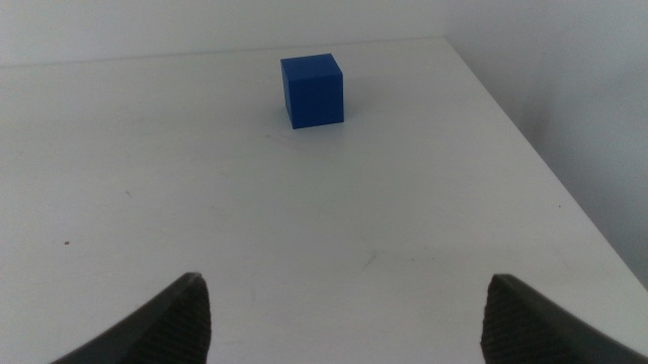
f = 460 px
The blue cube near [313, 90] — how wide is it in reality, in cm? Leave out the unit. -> 5.4
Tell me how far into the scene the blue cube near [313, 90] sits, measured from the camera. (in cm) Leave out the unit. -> 42.5
